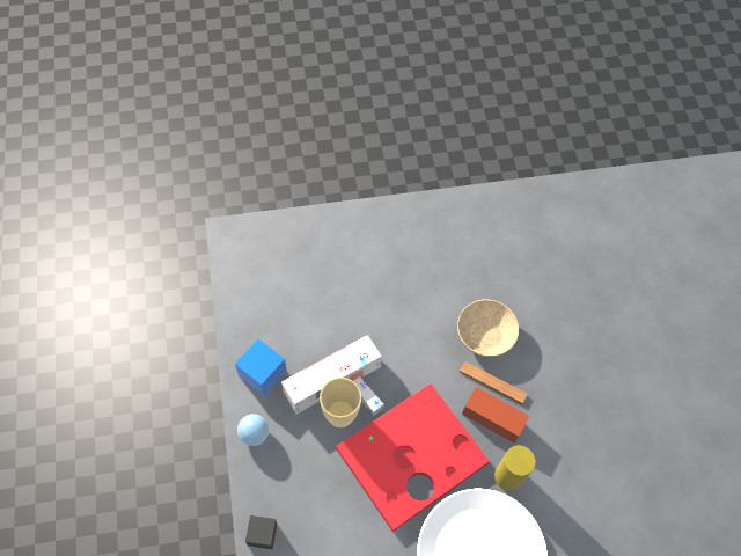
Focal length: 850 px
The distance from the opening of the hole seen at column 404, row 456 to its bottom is 0.6 cm.
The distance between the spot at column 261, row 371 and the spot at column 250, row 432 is 7.9 cm.
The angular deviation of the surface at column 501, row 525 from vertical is 90 deg.
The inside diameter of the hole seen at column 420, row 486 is 3.6 cm.
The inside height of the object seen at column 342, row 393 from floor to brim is 6.6 cm.
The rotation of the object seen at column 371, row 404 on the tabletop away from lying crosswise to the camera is 51 deg.
